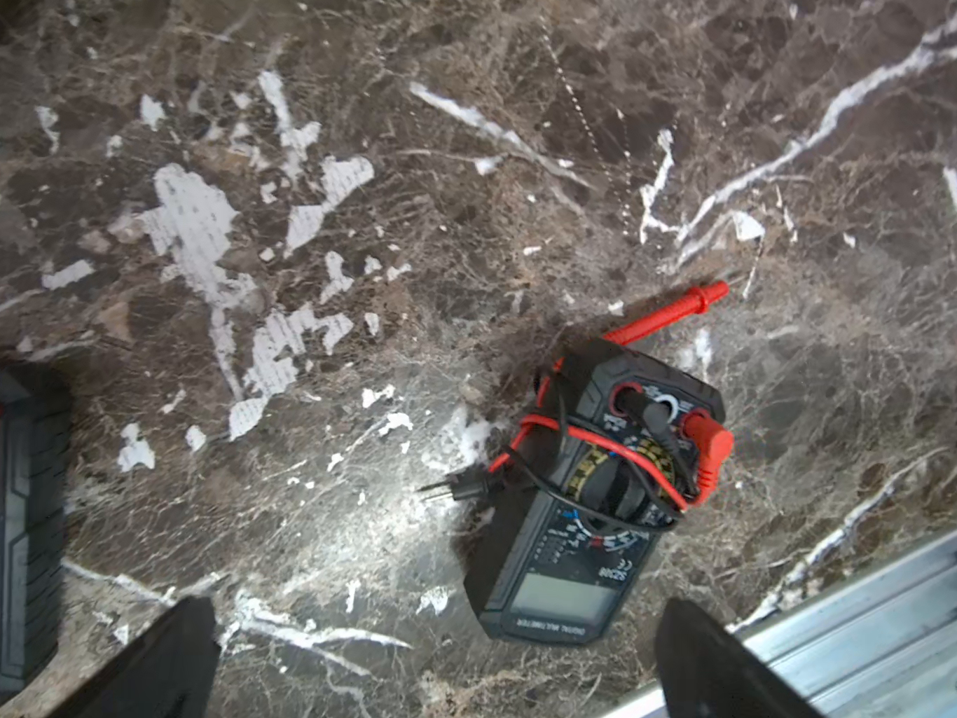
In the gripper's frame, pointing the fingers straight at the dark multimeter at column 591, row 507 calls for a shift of 6 centimeters right and 4 centimeters down.
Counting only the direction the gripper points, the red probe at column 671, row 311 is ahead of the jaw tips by 13 centimeters.
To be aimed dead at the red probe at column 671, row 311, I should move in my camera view up.
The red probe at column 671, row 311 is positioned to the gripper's right.
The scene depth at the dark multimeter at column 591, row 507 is 17 centimeters.
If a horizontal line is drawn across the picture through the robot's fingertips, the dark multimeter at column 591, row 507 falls above it.
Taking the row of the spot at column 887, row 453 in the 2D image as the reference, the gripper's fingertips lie below it.
